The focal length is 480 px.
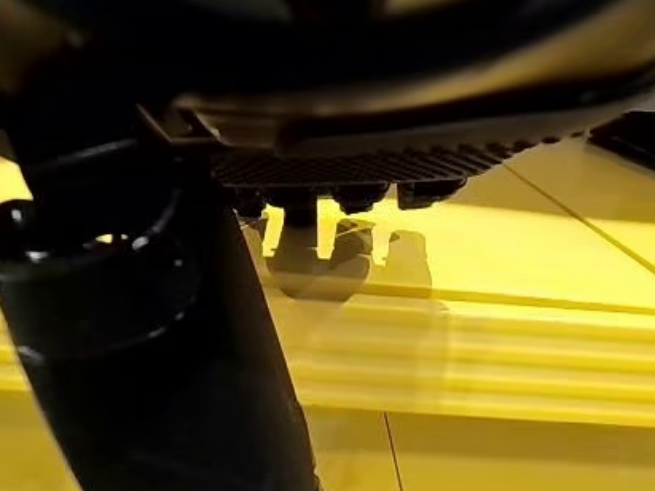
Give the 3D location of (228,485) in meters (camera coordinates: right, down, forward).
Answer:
(-0.014, 0.033, 0.063)

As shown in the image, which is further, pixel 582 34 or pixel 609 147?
pixel 609 147

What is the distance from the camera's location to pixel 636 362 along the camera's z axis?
17.2 centimetres

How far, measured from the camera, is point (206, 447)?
0.200ft

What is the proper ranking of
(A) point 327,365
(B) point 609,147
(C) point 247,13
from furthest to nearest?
1. (B) point 609,147
2. (A) point 327,365
3. (C) point 247,13

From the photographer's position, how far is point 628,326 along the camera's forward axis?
0.167 metres

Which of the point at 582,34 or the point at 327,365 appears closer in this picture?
the point at 582,34

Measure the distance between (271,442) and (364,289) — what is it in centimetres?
10.6

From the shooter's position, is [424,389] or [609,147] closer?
[424,389]

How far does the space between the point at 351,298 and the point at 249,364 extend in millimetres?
101

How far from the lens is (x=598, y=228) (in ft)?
0.800

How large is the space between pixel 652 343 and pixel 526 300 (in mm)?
46

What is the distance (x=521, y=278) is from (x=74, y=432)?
0.165 meters

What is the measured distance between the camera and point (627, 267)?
205mm

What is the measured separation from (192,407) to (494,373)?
137 millimetres

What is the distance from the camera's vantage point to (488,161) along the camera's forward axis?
7.3 cm

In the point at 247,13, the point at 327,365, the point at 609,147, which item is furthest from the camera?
the point at 609,147

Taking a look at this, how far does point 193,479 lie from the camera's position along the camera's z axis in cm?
6.2

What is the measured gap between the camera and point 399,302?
0.165m

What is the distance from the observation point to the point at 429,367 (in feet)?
0.553

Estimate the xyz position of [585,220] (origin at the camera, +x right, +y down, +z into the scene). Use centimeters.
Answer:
(13.0, -1.1, 25.3)

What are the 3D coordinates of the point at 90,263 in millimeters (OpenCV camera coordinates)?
(-27, 2, 54)

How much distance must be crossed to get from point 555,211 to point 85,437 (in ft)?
0.830
